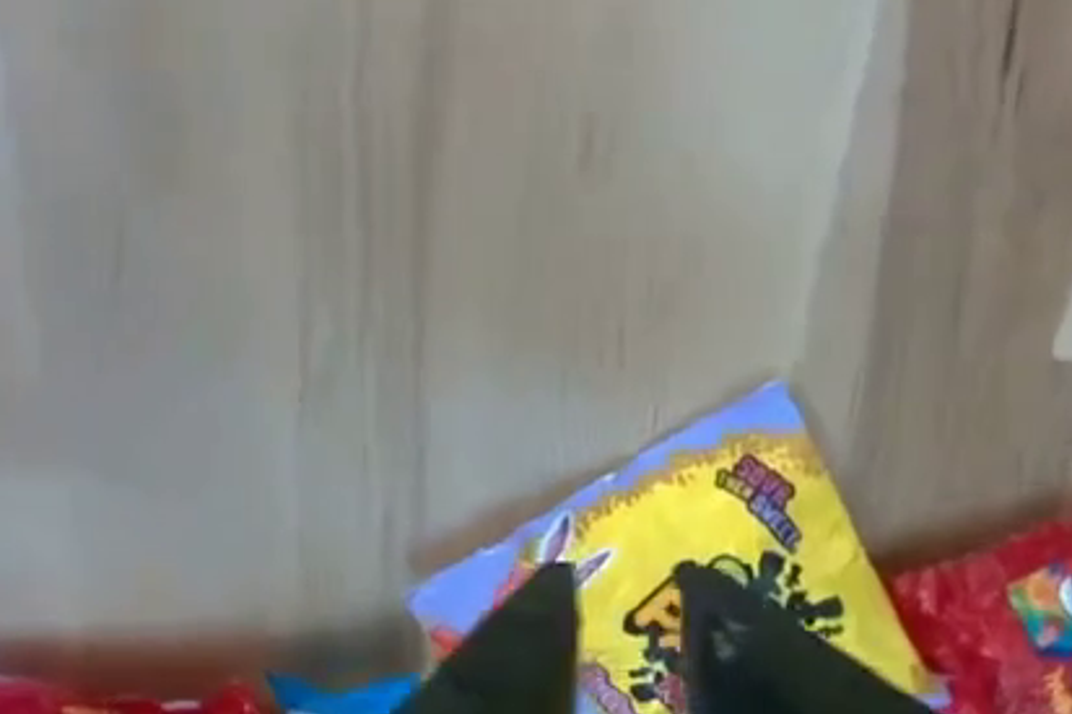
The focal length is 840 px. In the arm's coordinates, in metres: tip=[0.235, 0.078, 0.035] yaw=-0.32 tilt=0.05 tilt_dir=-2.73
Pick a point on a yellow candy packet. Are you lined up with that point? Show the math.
Yellow candy packet: at (725, 502)
Spot straight below the gripper: (627, 465)
Offset right in the picture ≈ 0.018 m
Offset up in the picture ≈ -0.006 m
Picture right, in the arm's axes = (cos(yaw), sin(yaw)) = (cos(-0.32), sin(-0.32)) = (0.949, -0.315)
Picture up, in the arm's axes = (-sin(yaw), cos(yaw)) = (0.315, 0.949)
Move = offset right × picture right + offset up × picture up = 0.018 × (0.949, -0.315) + (-0.006) × (0.315, 0.949) = (0.015, -0.011) m
Goal = tip + move = (0.235, 0.078) + (0.015, -0.011) = (0.250, 0.067) m
Length of the move = √(0.015² + (-0.011)²) = 0.019 m
Lined up (within 0.02 m)? 0.019 < 0.02, so yes
